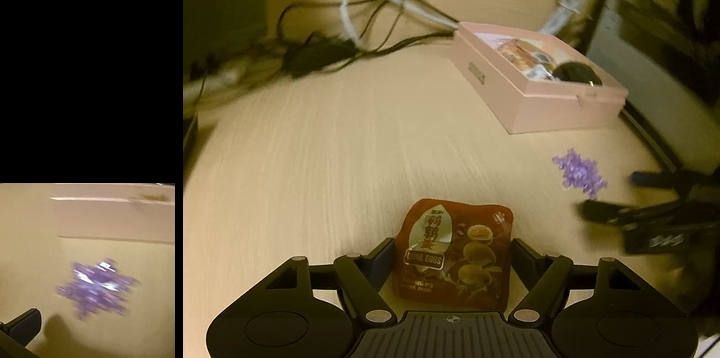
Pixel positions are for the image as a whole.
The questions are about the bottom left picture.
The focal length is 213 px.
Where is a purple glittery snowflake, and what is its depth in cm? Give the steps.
Pixel: (96, 289)
Opposite edges: (58, 293), (136, 284)
Size in the image = sqrt((136 - 58)^2 + (293 - 284)^2) = 79 px
Real size: about 6.8 cm
Depth = focal length * real size / size in the image = 213 * 6.8 / 79 = 18.3 cm
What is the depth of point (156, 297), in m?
0.173
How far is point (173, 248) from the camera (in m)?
0.219
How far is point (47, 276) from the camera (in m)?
0.189
